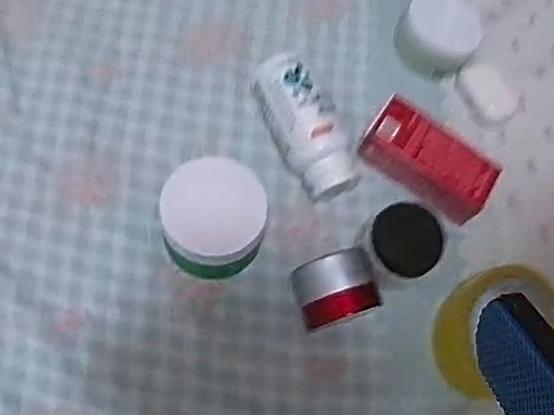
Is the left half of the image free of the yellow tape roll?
yes

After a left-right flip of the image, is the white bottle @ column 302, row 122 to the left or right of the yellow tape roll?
right

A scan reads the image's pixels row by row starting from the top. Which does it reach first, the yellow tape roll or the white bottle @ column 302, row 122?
the white bottle

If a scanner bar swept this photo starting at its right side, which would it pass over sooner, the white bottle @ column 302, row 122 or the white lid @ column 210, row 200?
the white bottle

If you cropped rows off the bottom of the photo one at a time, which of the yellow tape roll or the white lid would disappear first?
the yellow tape roll

